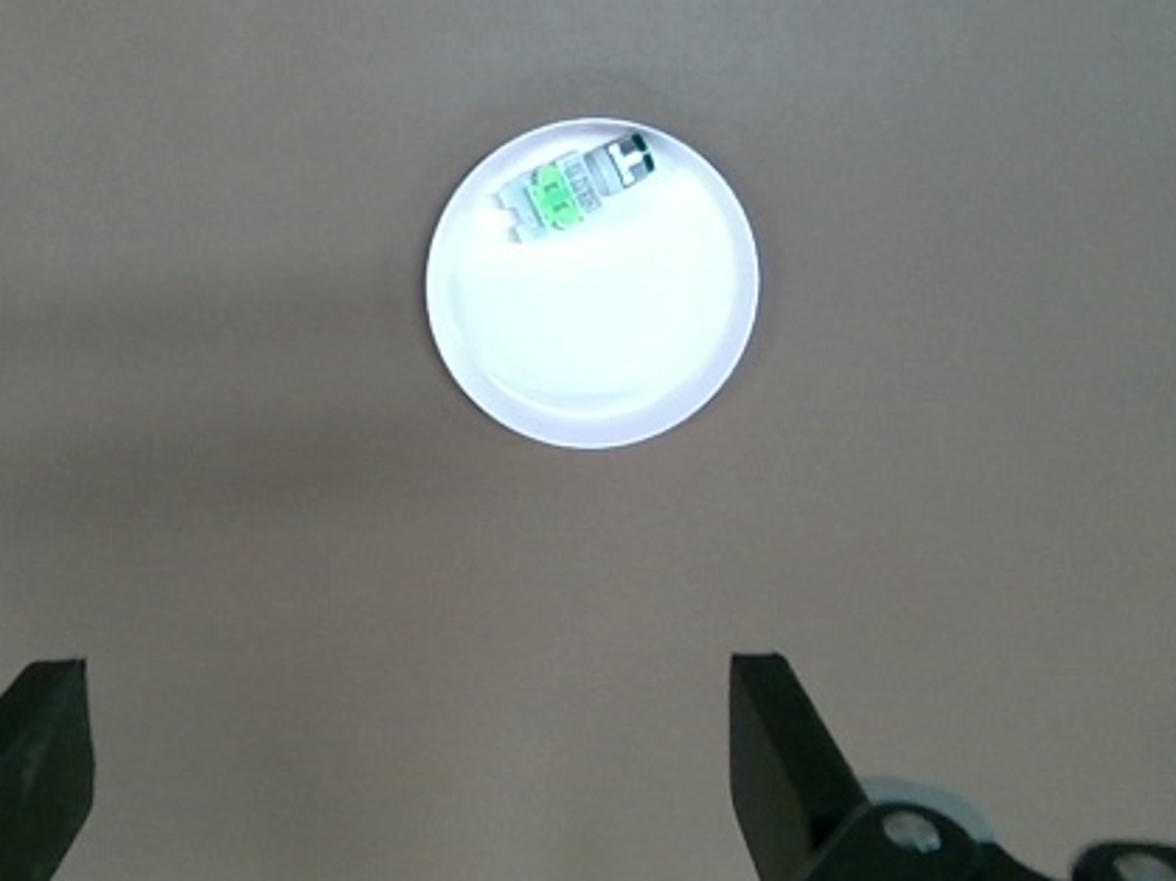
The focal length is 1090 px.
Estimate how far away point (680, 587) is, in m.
0.647
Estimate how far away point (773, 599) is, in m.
0.649
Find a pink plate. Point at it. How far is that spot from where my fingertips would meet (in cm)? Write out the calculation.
Where the fingertips would meet: pixel (408, 677), depth: about 16.4 cm
Pink plate: pixel (593, 284), depth: about 61.9 cm
Forward = object depth - fingertip depth = 61.9 - 16.4 = 45.5 cm
Right of the fingertips: about 7.5 cm
Down from the fingertips: about -5.8 cm
Total distance = sqrt(forward^2 + right^2 + down^2) = sqrt(45.5^2 + 7.5^2 + (-5.8)^2) = 46.5 cm
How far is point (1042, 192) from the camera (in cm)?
61.7
